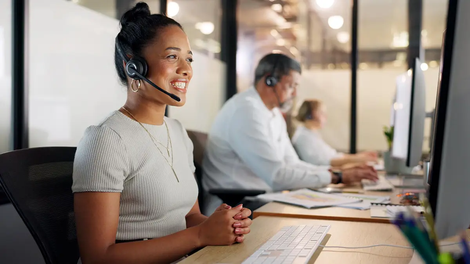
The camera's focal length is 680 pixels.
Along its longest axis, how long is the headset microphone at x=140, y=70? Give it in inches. 9.3
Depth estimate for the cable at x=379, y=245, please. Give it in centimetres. 169.3
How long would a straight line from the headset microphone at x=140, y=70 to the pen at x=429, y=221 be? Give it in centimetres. 97.2
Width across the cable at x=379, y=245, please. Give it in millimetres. 3
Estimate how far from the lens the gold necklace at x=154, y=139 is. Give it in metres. 1.933
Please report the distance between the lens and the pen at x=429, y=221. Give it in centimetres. 124.7
